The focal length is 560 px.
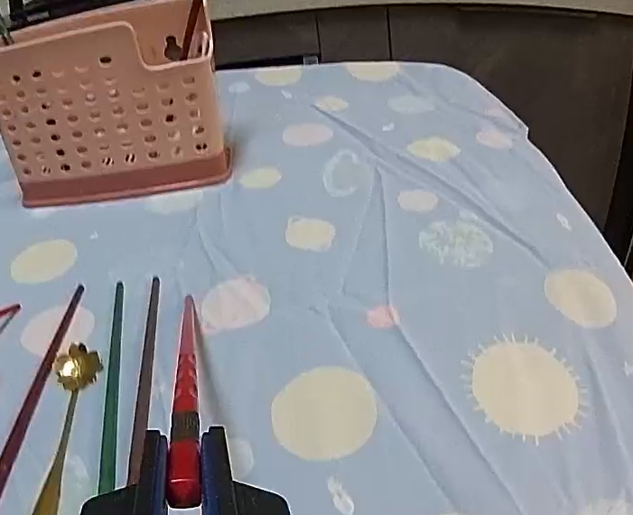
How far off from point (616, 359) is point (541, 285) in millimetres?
69

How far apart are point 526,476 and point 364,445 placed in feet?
0.262

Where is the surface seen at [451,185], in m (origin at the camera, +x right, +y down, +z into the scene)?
(0.106, -0.056, 0.426)

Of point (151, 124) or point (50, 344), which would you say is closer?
point (50, 344)

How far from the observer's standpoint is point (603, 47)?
0.914 metres

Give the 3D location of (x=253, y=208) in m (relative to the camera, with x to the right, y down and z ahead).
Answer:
(-0.046, -0.036, 0.411)

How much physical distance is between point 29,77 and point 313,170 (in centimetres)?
23.6

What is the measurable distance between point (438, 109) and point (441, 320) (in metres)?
0.296

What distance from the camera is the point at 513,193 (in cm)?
41.9

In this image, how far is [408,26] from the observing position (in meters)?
0.882

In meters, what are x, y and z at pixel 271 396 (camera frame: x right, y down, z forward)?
(-0.022, 0.069, 0.275)

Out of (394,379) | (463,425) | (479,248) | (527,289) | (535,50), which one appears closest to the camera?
(463,425)

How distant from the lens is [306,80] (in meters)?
0.609

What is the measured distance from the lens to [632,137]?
40.87 inches

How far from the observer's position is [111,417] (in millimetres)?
262

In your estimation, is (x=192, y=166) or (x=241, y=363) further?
(x=192, y=166)

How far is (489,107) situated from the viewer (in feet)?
1.813

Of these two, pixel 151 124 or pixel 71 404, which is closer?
pixel 71 404

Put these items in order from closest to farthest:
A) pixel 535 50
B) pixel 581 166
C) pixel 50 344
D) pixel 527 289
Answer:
pixel 50 344, pixel 527 289, pixel 535 50, pixel 581 166

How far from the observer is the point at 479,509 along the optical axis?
0.725 ft

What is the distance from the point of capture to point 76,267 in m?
0.365

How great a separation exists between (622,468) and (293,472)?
0.164 meters

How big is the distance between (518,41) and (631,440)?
0.836 m
